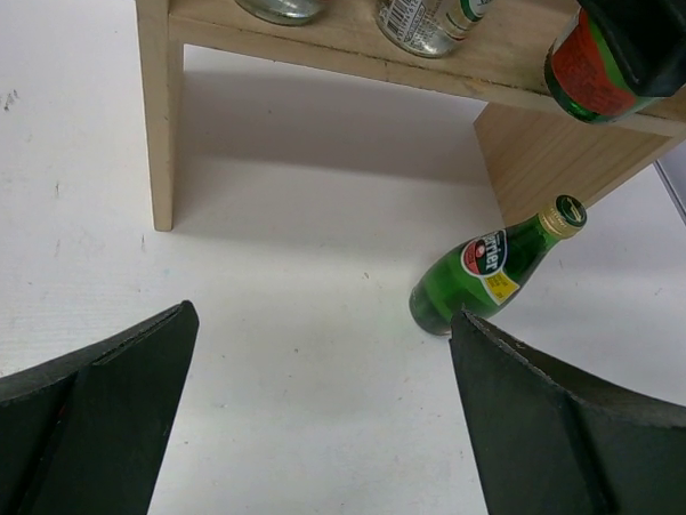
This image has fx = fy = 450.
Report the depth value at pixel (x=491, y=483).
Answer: 110 millimetres
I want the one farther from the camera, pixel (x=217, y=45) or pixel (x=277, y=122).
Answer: Pixel (x=277, y=122)
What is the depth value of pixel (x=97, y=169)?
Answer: 398 millimetres
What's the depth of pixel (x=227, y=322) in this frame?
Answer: 374 millimetres
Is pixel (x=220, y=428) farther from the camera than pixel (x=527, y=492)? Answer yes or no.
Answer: Yes
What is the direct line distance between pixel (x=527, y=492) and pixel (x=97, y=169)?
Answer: 422 millimetres
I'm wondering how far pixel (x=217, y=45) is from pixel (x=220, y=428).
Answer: 263 millimetres
